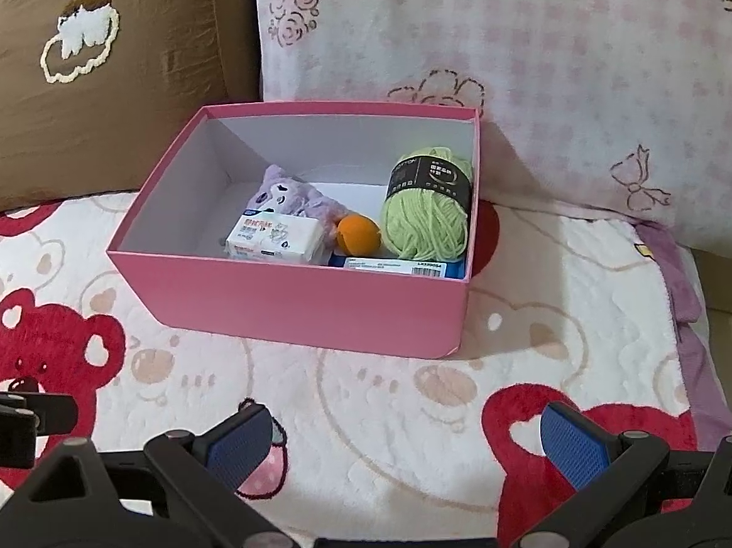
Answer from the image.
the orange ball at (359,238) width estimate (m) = 0.04
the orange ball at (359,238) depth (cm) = 41
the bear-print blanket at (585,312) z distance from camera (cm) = 39
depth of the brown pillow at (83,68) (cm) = 38
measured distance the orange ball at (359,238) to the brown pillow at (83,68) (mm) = 380
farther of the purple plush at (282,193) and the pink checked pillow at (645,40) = purple plush
